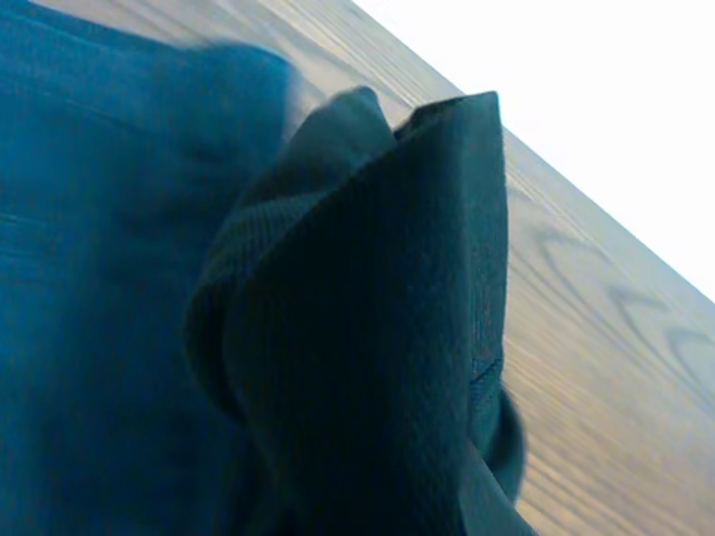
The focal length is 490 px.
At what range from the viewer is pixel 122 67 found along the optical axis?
22.3 centimetres

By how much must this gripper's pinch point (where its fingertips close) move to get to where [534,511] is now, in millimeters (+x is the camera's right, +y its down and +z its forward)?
(114, 135, 228)

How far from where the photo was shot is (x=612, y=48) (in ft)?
1.175

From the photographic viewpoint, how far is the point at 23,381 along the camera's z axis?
16.2cm

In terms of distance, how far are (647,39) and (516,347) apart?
254mm

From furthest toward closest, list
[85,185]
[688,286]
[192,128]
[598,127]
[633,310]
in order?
1. [688,286]
2. [633,310]
3. [598,127]
4. [192,128]
5. [85,185]

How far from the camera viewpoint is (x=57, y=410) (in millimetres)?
164

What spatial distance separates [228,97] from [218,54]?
22 millimetres

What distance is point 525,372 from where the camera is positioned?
0.363m

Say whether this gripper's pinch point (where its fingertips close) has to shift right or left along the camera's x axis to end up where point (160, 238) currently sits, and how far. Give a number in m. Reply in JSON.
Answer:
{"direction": "left", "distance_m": 0.085}

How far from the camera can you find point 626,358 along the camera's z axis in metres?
0.433

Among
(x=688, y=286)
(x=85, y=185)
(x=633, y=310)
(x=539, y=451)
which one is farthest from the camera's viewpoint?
(x=688, y=286)

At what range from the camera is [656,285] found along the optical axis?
50.1cm

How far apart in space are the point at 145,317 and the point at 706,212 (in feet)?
1.634

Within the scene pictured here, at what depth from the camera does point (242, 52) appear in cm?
22.8

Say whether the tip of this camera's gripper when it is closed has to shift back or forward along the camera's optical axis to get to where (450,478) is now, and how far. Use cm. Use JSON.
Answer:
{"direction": "back", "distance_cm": 2.9}

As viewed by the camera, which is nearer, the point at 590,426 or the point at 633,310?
the point at 590,426

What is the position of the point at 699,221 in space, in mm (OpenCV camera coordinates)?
(344, -47, 455)

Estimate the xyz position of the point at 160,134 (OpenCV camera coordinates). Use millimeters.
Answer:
(-84, -57, 214)

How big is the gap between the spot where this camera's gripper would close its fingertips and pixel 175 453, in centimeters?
11.4

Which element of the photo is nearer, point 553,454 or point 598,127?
point 553,454

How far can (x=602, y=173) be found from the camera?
1.477 ft

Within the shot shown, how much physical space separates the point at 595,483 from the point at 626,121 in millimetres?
303

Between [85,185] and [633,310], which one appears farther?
[633,310]

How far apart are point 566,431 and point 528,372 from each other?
5.6cm

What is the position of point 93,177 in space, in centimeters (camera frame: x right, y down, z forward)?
(-10.2, -3.5, 19.7)

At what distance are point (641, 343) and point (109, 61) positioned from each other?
482mm
